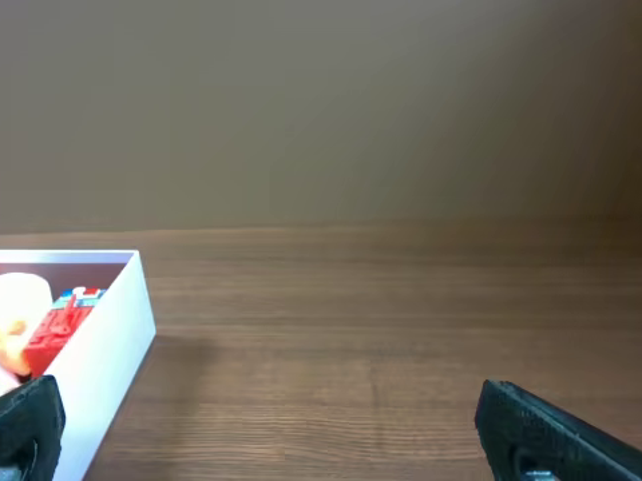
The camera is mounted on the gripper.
Operator: Tell me if the surface at column 571, row 63 is beyond 80 centimetres from the camera. True or false?
Robot: false
Operator: Tell me if the surface at column 56, row 74 is beyond 100 centimetres from the camera. True or false?
Robot: false
Operator: Tell me if the surface at column 639, row 254 is beyond 100 centimetres from the camera. True or false?
Robot: false
Operator: Tell me if the surface at column 538, row 259 is beyond 40 centimetres from the camera. True or false?
Robot: true
Operator: Tell me if the surface at column 297, row 336 is beyond 20 centimetres from the camera. True or false?
Robot: true
Operator: Tell me if the surface at column 332, row 194 is beyond 120 centimetres from the camera. True or false?
Robot: false
Operator: Is the surface at column 599, row 350 less than 100 centimetres from the camera? True or false?
Robot: true
